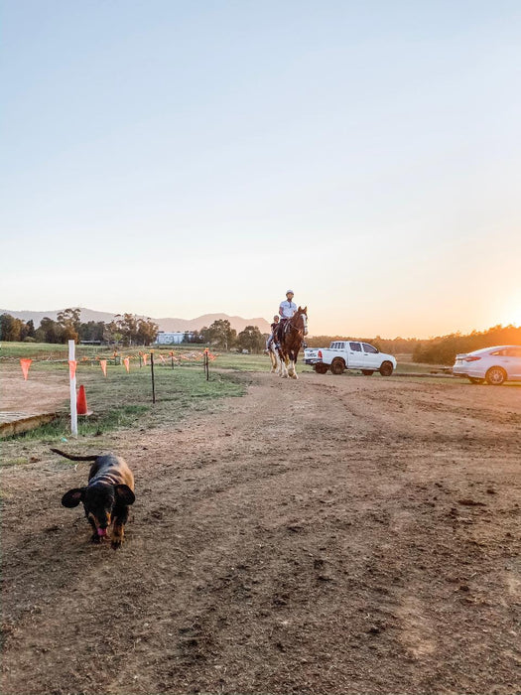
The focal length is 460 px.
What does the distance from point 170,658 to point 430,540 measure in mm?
2629

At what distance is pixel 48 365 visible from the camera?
3212 cm

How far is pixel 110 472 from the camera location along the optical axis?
4375 mm

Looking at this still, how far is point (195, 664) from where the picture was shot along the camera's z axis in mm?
2662

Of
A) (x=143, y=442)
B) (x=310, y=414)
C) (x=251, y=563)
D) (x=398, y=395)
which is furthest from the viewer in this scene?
(x=398, y=395)

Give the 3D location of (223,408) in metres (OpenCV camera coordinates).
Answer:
(-1.00, 1.65, 12.59)

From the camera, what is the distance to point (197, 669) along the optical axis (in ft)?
8.61

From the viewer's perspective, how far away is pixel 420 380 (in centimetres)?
2411

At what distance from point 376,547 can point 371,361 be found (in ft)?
80.5

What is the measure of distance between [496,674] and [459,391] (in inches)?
646

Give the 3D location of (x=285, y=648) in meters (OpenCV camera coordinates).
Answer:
(0.15, 1.80, 2.78)

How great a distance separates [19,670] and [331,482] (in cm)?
414

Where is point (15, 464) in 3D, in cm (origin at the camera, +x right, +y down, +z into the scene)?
(-358, 171, 679)

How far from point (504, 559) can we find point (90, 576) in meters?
3.41

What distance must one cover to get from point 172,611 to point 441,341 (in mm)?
46888

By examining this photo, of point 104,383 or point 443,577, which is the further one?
point 104,383

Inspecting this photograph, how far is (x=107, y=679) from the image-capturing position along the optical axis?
2533 mm

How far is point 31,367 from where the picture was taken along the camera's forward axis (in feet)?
98.1

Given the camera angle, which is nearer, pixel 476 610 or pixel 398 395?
pixel 476 610

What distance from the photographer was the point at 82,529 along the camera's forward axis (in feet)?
14.9

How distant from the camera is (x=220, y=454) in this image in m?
7.48

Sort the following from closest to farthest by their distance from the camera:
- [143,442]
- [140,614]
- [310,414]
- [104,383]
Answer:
[140,614] < [143,442] < [310,414] < [104,383]

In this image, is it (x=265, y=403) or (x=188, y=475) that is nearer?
(x=188, y=475)
